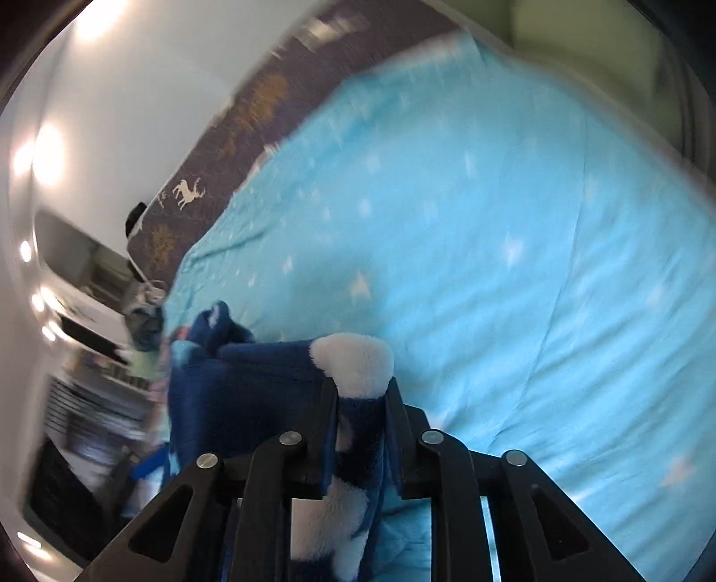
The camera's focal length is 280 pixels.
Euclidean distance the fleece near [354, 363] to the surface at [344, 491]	6.0 cm.
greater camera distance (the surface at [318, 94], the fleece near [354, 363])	The surface at [318, 94].
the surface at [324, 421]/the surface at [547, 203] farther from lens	The surface at [547, 203].
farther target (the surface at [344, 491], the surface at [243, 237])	The surface at [243, 237].
